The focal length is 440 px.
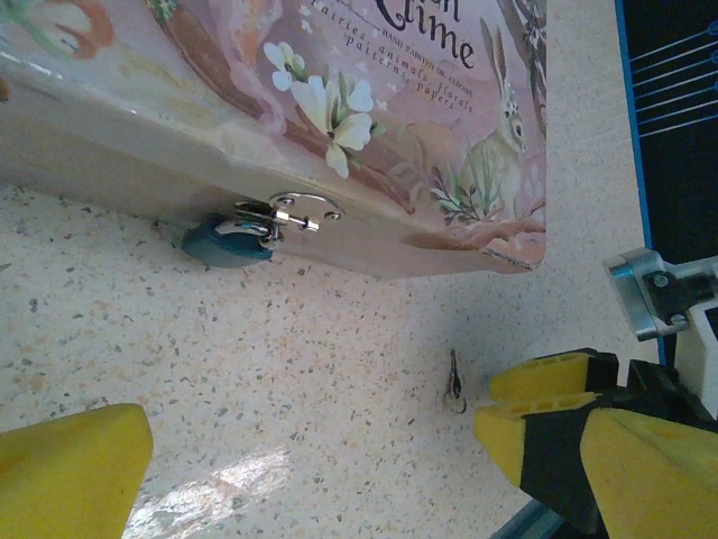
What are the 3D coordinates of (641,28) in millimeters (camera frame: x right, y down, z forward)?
(399, -339, 611)

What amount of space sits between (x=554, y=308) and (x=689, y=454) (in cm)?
33.3

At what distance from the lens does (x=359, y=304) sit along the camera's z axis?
231 mm

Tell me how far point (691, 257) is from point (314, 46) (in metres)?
0.66

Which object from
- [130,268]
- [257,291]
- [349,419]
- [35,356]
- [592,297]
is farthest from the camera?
[592,297]

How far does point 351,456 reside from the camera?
0.22m

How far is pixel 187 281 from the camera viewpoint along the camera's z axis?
0.565 ft

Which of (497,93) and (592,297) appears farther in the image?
(592,297)

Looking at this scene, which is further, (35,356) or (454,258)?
(454,258)

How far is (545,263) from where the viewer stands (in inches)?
14.77

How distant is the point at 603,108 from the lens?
1.662 feet

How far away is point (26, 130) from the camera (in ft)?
0.30

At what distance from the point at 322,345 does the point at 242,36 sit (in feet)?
0.47

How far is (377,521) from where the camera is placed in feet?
0.74

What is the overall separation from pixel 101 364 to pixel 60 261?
1.48 inches

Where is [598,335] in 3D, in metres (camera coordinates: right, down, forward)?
(0.243, 0.067, 0.440)

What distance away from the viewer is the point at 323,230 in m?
0.15

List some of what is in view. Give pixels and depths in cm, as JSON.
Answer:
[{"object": "hasp", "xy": [294, 210], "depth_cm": 12.1}, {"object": "padlock", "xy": [239, 240], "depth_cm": 14.4}, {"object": "key", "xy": [454, 389], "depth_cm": 27.8}]
